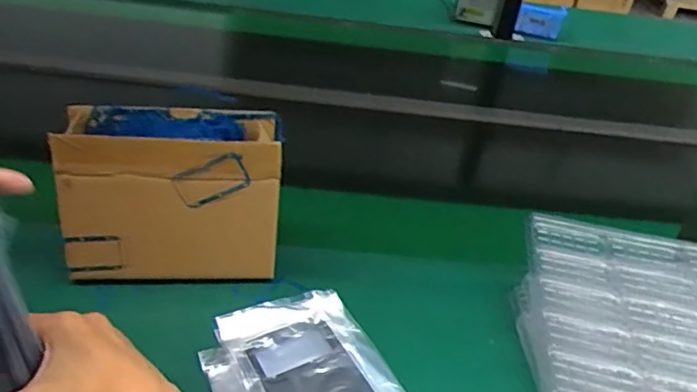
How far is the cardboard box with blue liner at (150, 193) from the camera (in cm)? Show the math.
Edge pixels: (55, 185), (280, 185)
Actual size ≈ 21.6 cm
Size in the image = 280 - 55 = 225 px
Focal length ≈ 590 px
Distance from the camera = focal length · actual size / size in the image = 590 · 21.6 / 225 = 56.6 cm
